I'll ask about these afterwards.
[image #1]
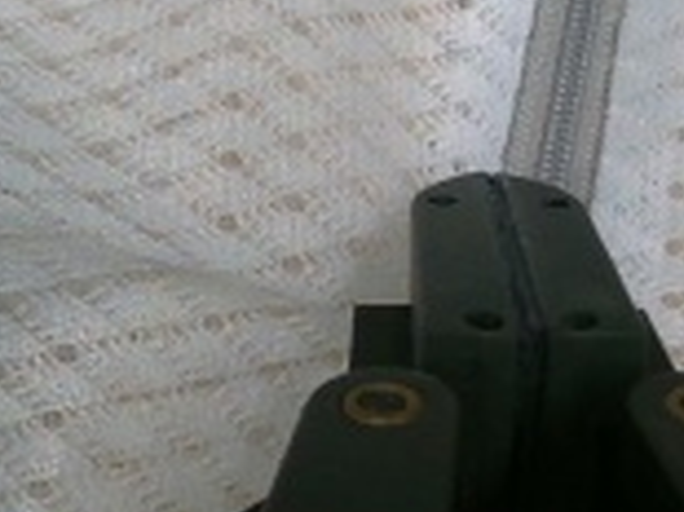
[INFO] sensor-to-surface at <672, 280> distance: 10 cm
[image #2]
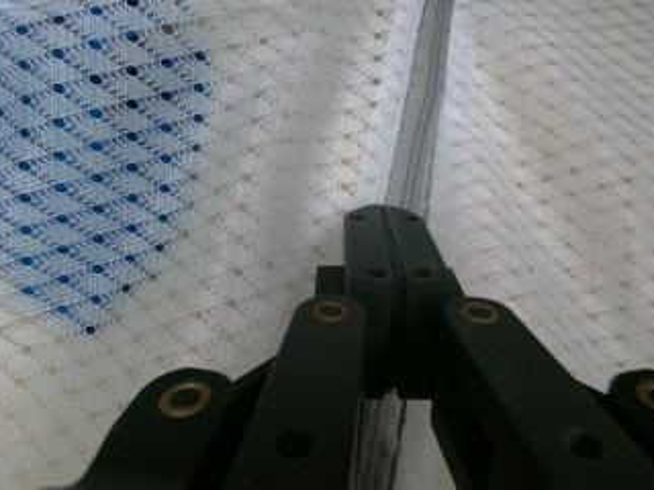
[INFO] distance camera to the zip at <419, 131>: 11 cm
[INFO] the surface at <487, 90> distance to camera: 13 cm
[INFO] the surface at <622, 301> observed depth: 12 cm
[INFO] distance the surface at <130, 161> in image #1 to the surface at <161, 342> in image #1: 2 cm
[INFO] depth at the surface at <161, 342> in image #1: 10 cm
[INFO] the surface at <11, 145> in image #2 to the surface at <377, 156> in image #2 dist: 9 cm
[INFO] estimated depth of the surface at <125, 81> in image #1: 11 cm
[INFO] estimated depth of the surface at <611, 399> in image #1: 8 cm
